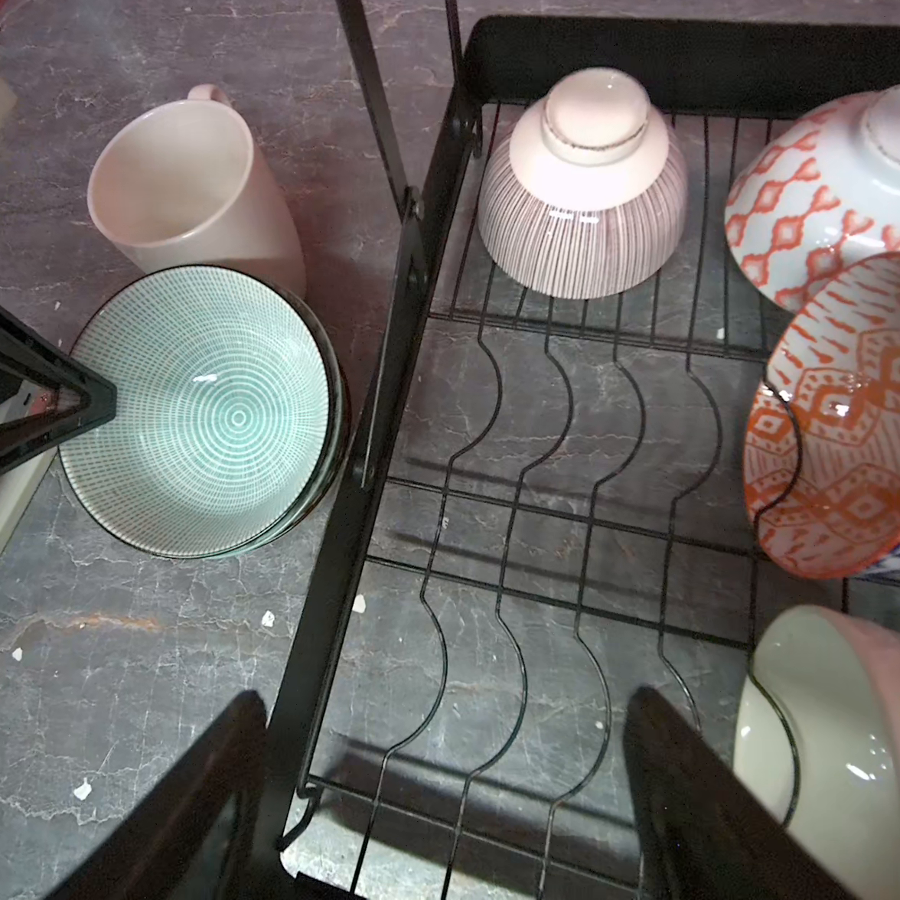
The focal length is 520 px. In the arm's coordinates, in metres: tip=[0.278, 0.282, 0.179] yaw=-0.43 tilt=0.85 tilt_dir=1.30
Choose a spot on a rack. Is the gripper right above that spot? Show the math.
Rack: pixel (340, 539)
Where the gripper would land: (494, 672)
Error right in the picture: about -0.059 m
Error up in the picture: about 0.052 m
Picture right, in the arm's axes = (cos(yaw), sin(yaw)) = (cos(-0.43), sin(-0.43)) = (0.909, -0.417)
Picture up, in the arm's axes = (-sin(yaw), cos(yaw)) = (0.417, 0.909)
Move = error right * picture right + error up * picture up = -0.059 * (0.909, -0.417) + 0.052 * (0.417, 0.909) = (-0.032, 0.072) m
Goal = tip + move = (0.278, 0.282) + (-0.032, 0.072) = (0.246, 0.354) m
Length of the move = sqrt((-0.032)^2 + 0.072^2) = 0.079 m
Lined up (within 0.02 m)? 0.079 >= 0.02, so no
